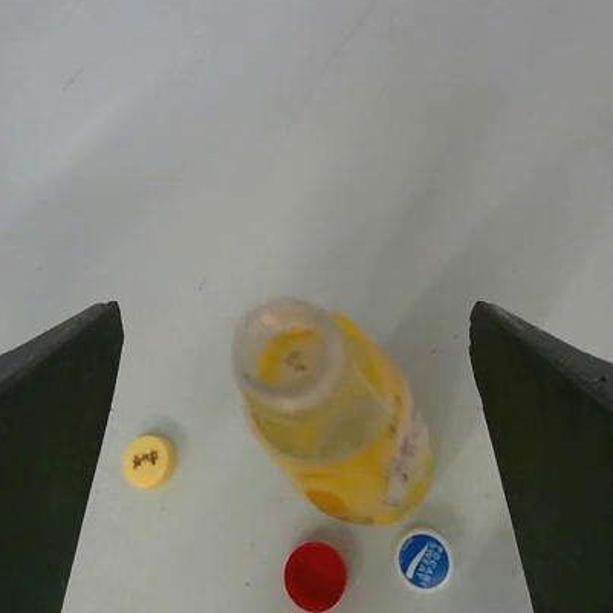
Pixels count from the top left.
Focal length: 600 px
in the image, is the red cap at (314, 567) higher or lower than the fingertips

lower

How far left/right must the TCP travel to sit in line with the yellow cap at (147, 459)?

left 3.4 inches

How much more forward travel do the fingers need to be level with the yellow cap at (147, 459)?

1.7 inches

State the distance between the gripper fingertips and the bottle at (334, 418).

1.6 inches

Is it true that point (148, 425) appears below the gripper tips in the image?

yes

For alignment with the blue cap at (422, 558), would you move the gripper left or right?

right

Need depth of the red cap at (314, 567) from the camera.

12.2 inches

